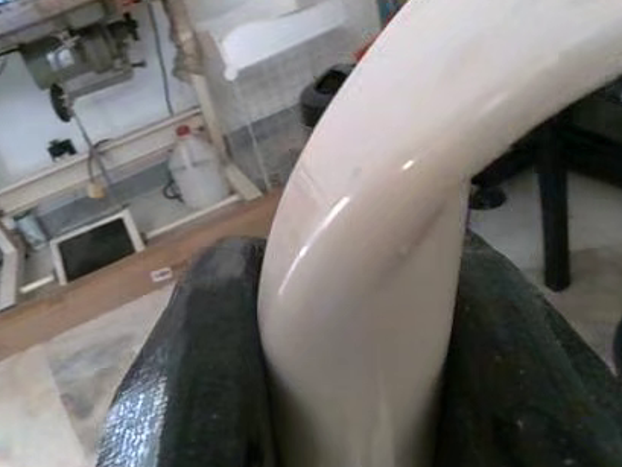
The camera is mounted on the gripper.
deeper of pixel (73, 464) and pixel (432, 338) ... Pixel (73, 464)
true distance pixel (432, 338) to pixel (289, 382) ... 1.6 cm
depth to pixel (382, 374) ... 6.3 cm
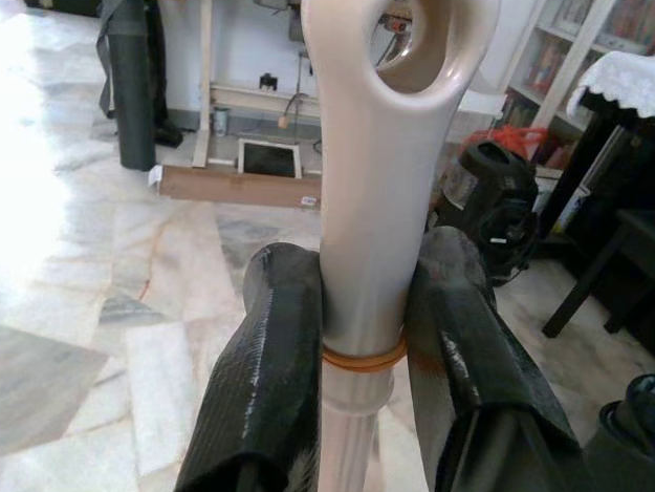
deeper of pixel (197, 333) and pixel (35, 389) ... Pixel (197, 333)
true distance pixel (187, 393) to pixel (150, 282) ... 36.3 cm
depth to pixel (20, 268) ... 110.8 cm
